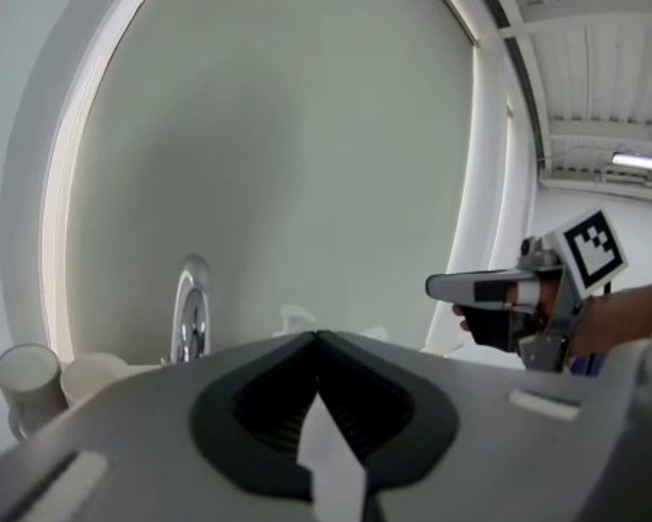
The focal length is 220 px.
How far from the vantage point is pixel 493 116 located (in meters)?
0.961

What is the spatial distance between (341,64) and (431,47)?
2.184 feet

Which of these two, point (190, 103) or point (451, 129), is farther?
point (451, 129)

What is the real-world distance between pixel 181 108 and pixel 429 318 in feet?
4.493

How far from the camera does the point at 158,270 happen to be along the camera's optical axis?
0.348 m

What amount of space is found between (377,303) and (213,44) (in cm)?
89.2

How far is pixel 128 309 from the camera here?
1.072ft

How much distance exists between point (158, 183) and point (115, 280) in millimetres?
200

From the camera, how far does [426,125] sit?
2.461ft

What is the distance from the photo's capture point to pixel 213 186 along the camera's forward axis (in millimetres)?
372

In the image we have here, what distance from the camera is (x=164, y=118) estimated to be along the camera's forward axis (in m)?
0.277

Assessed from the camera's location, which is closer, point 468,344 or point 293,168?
point 293,168

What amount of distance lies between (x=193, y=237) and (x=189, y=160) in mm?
147

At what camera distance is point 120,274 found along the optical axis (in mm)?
307

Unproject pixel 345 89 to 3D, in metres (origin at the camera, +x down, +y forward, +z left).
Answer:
(-0.463, 0.486, -0.062)

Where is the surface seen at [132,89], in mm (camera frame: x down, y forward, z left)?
(-290, 223, 336)

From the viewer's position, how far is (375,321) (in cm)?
83.6

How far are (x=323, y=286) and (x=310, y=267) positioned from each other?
8.0 cm

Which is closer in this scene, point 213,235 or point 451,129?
point 213,235

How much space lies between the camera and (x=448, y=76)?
802 mm

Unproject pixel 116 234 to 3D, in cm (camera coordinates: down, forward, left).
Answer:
(-3.5, 28.6, 36.7)

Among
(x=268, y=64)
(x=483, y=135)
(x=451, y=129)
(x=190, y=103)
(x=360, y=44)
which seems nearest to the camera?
(x=190, y=103)

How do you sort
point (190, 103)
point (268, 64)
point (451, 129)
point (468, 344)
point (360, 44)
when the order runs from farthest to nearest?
point (468, 344), point (451, 129), point (360, 44), point (268, 64), point (190, 103)
